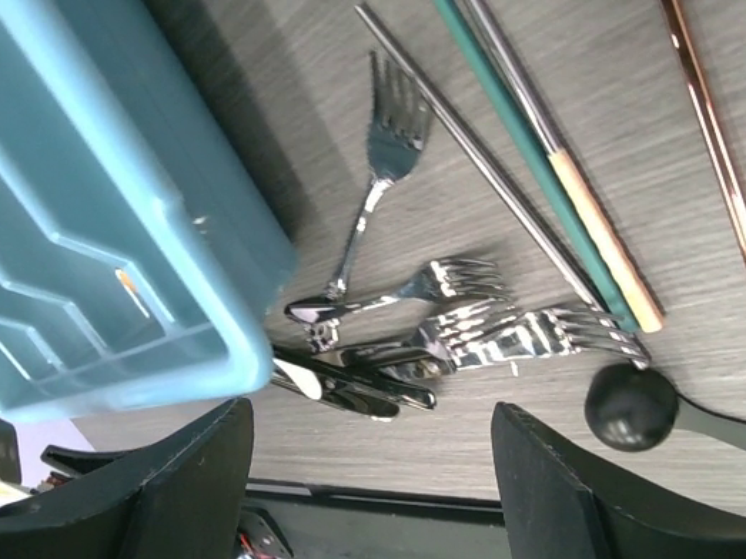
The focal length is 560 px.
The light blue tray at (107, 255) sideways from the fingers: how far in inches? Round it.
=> left: 6
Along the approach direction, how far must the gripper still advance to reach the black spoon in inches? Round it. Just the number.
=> 2
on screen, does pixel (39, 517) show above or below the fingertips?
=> below
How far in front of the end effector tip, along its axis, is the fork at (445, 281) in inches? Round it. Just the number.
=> 4
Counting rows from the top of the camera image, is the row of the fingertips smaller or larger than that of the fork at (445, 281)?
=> larger
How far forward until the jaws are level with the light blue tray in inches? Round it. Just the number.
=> 6
